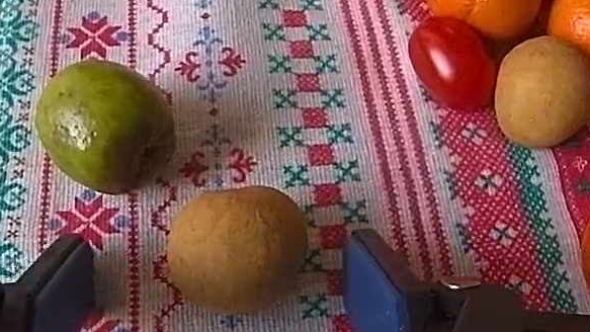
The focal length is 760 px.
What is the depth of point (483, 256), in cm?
16.8
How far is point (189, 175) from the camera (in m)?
0.18
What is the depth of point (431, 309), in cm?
10.1
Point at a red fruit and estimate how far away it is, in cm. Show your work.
Location: (454, 66)
Opposite edges: (451, 19), (451, 107)
Apparent size = 107 - 19 = 88 px
Real size: about 2.3 cm
Depth = focal length * real size / apparent size = 760 * 2.3 / 88 = 19.9 cm
